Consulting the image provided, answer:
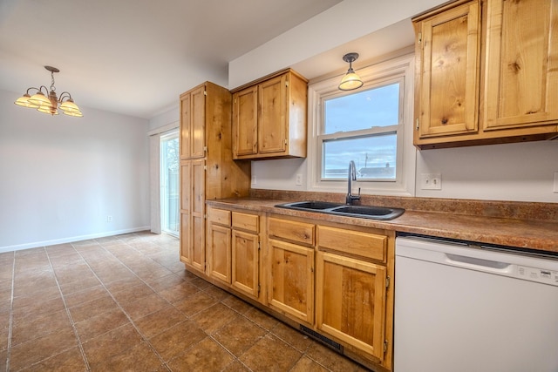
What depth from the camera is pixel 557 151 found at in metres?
1.26

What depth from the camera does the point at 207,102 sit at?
2.41 metres

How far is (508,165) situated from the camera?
1.39 m

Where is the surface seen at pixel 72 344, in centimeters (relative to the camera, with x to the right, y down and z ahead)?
(-148, 114, 156)

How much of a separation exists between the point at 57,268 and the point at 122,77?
106 inches

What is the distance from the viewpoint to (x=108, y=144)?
441 centimetres

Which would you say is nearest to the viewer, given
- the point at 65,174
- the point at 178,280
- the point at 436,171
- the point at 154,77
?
the point at 436,171

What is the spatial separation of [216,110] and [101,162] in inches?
134

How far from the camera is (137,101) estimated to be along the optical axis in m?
3.90

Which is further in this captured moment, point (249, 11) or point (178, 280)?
point (178, 280)

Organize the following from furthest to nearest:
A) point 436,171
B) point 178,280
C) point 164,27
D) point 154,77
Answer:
1. point 154,77
2. point 178,280
3. point 164,27
4. point 436,171

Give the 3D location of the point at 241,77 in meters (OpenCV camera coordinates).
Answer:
(-0.42, -1.24, 2.48)

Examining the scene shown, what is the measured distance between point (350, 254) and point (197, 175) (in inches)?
74.8

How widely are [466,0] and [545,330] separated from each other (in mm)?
1696

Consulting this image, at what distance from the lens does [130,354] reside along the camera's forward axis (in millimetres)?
1474

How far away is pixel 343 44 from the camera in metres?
1.69

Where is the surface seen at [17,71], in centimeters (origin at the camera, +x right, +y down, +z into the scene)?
(-338, -149, 281)

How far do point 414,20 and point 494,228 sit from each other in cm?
134

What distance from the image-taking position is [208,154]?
2.44 m

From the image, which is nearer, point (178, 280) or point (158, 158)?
point (178, 280)

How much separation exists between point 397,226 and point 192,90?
8.41ft

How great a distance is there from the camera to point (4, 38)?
2.16 metres
